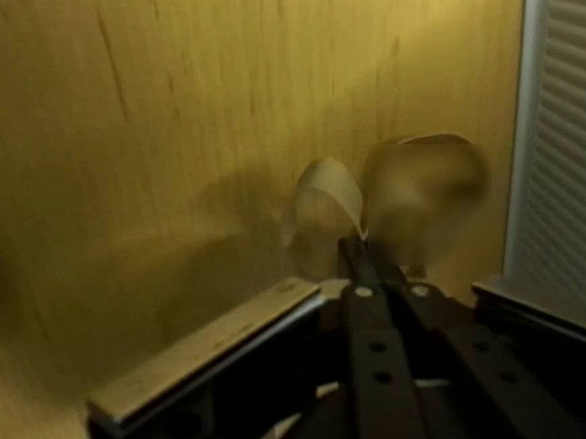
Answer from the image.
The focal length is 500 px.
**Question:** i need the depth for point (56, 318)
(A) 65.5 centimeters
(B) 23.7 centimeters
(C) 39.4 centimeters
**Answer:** (B)

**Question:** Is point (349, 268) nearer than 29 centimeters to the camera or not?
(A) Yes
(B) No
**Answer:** (A)

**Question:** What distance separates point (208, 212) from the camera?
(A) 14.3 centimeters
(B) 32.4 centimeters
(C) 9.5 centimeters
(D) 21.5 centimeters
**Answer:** (D)

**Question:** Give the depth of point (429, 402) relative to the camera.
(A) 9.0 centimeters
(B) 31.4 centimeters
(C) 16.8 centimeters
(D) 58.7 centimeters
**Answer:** (A)

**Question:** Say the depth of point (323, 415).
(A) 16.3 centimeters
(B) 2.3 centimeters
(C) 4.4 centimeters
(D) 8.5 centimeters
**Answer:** (D)

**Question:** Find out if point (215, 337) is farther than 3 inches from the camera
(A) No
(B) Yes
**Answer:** (B)

